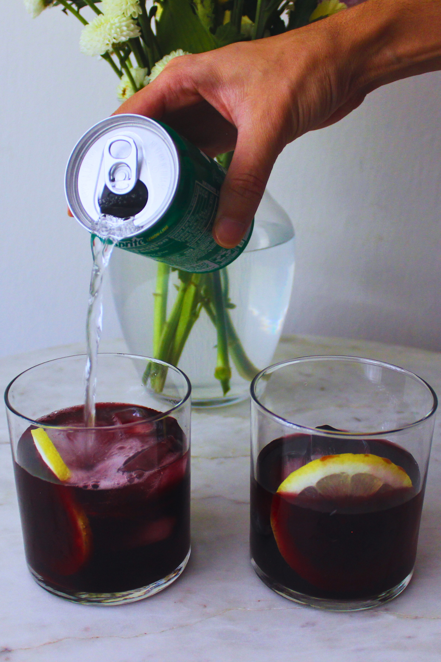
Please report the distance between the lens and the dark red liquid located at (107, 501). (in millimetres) Somewhere near 408 millimetres.
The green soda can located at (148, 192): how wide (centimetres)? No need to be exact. 6 centimetres
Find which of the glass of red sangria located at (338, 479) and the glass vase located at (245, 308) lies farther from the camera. Probably the glass vase.
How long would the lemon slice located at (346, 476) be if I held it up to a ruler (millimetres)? I'd put the lemon slice located at (346, 476) at 55 millimetres.
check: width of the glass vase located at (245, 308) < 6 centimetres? no
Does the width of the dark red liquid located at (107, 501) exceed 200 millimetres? no
